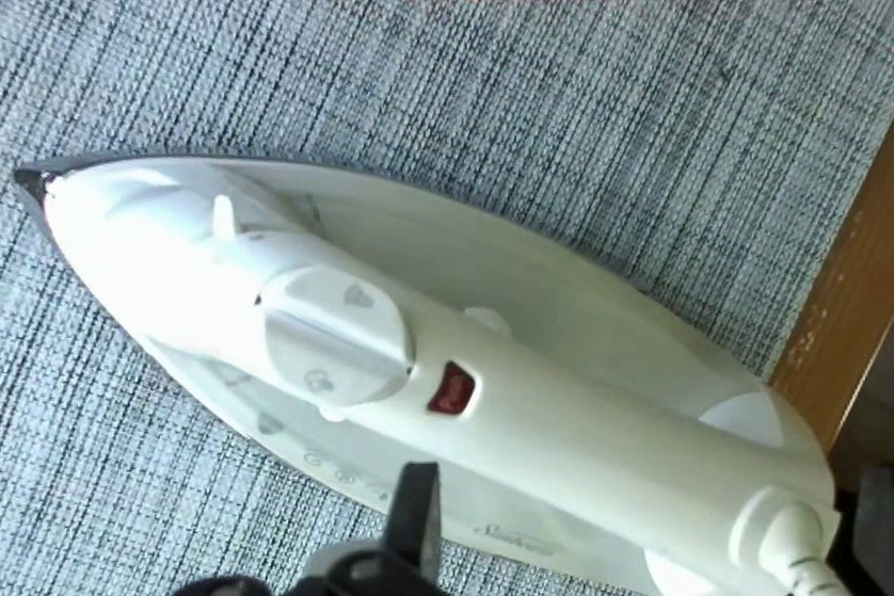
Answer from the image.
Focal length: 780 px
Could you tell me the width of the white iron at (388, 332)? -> About 4.0 in.
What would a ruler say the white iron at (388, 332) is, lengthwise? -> Looks like 10.0 in.
